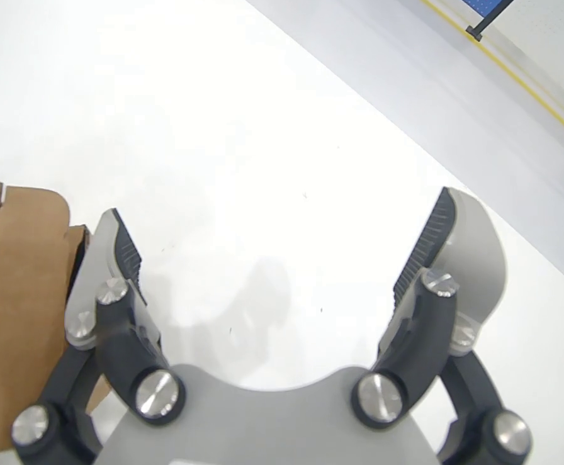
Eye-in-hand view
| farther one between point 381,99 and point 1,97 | point 381,99 |
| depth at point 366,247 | 12.0in |
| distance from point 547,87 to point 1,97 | 127.4in |
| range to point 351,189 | 12.7in |
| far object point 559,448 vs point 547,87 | point 547,87 |
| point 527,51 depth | 84.4in |
